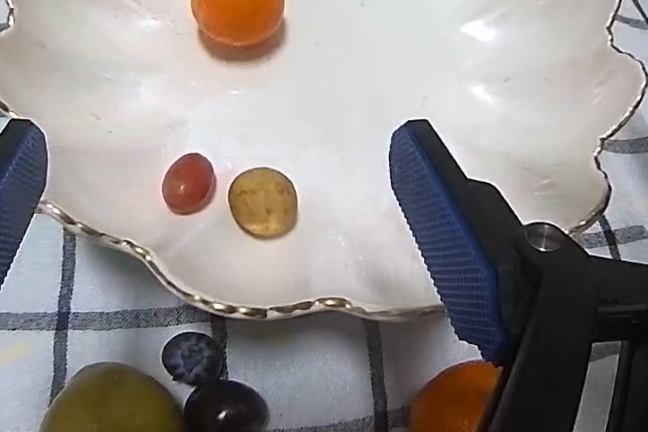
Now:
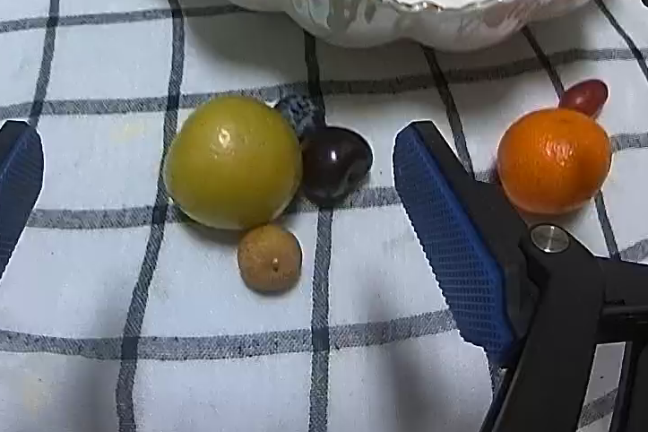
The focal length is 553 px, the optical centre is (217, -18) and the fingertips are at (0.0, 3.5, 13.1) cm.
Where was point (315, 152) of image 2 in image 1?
[202, 411]
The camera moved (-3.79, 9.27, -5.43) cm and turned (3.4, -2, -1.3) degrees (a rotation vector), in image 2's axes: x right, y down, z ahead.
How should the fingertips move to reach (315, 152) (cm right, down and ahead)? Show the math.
In image 1: (202, 411)
Lens distortion: too large to triangulate
Depth ≈ 18.9 cm
Right of the camera ≈ 3.5 cm
Down from the camera ≈ 6.1 cm
From the fingertips = (right, down, depth) - fingertips = (3.5, 6.1, 18.9) - (0.0, 3.5, 13.1) = (3.5, 2.6, 5.8) cm
Would the fingertips close on that exact spot? no
